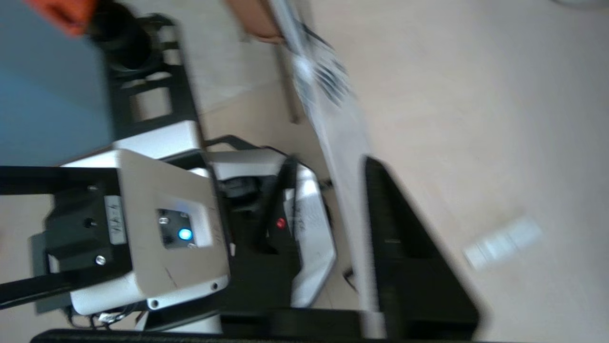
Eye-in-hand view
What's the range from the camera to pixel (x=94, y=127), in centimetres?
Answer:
~109 cm.
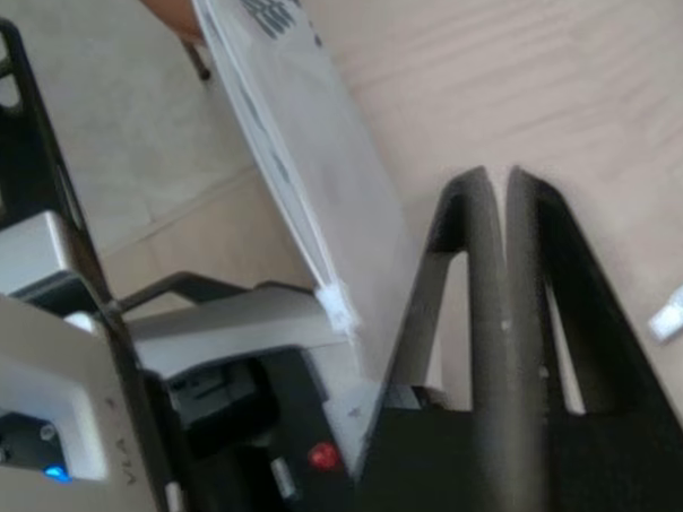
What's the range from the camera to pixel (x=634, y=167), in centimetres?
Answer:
~30 cm.
